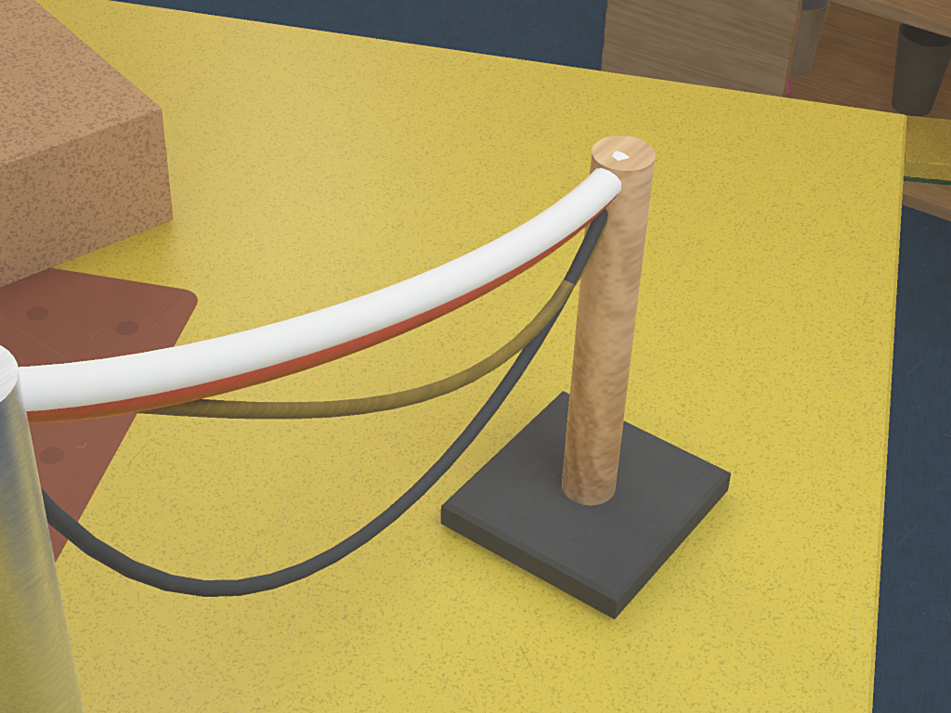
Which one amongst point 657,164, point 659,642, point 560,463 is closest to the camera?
point 659,642

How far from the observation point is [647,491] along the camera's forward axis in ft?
2.436

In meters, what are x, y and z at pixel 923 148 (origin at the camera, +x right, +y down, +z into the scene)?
(0.582, -0.271, 2.191)

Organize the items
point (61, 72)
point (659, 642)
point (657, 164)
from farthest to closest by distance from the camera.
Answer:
1. point (657, 164)
2. point (61, 72)
3. point (659, 642)

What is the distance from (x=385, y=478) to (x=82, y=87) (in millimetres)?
278

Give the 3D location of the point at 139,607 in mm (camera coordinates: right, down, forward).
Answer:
(-140, 105, 702)

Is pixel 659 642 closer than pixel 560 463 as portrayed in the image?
Yes

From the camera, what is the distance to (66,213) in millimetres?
862

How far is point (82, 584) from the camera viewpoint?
2.332ft

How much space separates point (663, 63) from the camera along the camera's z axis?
2.238 metres

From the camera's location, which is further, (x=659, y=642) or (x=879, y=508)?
(x=879, y=508)

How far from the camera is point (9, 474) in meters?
0.387

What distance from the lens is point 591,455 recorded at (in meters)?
0.716

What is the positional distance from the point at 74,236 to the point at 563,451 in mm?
291

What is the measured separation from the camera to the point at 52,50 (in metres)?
0.903

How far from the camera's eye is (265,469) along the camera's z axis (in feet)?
2.516

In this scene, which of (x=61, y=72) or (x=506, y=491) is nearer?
(x=506, y=491)

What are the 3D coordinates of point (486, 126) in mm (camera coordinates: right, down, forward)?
(6, -135, 992)

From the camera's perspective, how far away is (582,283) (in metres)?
0.666

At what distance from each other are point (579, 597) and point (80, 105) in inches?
14.58

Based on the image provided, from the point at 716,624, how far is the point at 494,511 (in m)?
0.106

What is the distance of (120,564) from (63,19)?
687mm

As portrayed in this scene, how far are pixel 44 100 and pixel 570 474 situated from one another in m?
0.348
